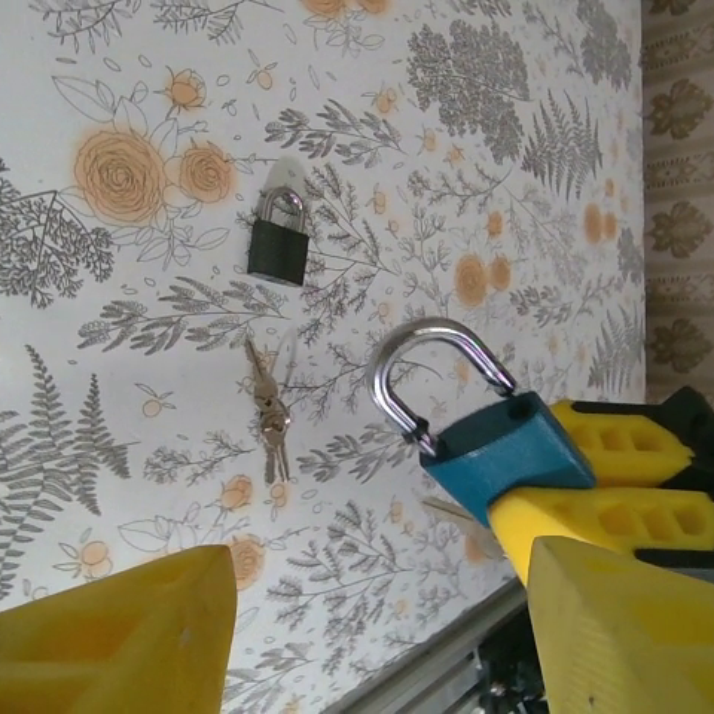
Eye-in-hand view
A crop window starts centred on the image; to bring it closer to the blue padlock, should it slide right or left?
right
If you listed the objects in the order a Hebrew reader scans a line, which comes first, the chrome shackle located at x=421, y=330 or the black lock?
the chrome shackle
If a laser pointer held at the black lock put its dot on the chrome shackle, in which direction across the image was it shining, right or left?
right
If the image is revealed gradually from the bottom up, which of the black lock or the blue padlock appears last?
the black lock
